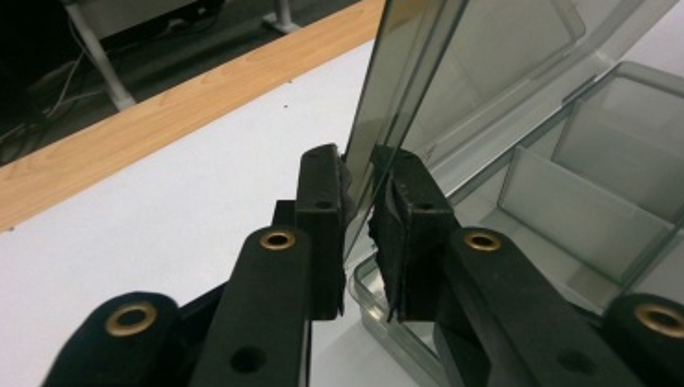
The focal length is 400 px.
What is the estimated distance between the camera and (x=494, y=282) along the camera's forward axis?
0.216 feet

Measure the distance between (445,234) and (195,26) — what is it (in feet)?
7.089

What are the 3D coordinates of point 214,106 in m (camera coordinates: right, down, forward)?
(-0.105, -0.071, 0.328)

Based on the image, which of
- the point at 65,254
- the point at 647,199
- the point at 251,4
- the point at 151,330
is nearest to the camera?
the point at 151,330

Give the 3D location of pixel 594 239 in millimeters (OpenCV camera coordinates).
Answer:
(107, 20, 172)

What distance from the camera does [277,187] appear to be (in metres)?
0.232

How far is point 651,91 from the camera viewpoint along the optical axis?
20.1 cm

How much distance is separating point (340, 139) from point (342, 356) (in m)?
0.136

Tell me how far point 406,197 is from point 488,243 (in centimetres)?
2.0

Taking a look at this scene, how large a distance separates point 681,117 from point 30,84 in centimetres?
199.6

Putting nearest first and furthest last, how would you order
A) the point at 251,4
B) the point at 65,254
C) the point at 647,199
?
the point at 647,199 < the point at 65,254 < the point at 251,4

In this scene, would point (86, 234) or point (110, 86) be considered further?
point (110, 86)

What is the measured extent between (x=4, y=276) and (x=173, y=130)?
14.9 centimetres

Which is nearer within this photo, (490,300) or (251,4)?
(490,300)

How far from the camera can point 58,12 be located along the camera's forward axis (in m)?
1.388

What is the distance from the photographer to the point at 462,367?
0.077m

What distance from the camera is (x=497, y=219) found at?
8.04 inches

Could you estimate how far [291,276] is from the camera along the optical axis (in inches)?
2.62

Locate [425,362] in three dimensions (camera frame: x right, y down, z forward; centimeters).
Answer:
(2.4, 4.8, 11.5)

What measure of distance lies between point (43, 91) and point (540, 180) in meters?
1.949

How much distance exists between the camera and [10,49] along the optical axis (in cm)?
144.4

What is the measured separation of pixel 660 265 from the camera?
15.4 centimetres

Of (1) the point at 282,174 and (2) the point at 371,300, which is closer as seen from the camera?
(2) the point at 371,300
